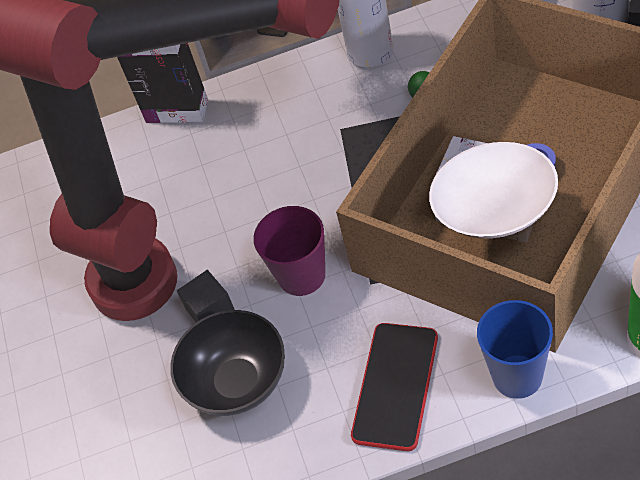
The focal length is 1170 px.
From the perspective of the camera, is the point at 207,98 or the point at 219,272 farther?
the point at 207,98

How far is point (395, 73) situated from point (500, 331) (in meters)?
0.457

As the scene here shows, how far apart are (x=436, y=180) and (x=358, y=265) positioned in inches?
5.44

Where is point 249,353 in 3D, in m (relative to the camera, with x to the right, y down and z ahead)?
(-0.081, 0.130, 1.346)

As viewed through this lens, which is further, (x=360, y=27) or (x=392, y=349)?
(x=360, y=27)

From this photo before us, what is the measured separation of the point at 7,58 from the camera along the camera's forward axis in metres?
1.126

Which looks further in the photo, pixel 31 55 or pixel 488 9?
pixel 488 9

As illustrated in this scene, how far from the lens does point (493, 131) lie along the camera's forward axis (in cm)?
147.6

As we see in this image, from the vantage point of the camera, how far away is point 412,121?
1.374 metres

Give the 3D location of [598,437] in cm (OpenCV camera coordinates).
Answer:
(50.5, 35.8, 212.8)

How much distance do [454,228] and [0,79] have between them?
1.963 m

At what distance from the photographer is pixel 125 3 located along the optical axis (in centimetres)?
115.7

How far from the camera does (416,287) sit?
133.8 centimetres

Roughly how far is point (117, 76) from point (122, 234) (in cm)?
165.7

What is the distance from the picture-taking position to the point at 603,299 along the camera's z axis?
4.312ft

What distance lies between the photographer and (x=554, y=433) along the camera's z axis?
2.147 m

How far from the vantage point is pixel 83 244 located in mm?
1306

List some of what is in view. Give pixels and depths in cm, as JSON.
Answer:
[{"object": "cup", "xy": [515, 342], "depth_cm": 127.0}]
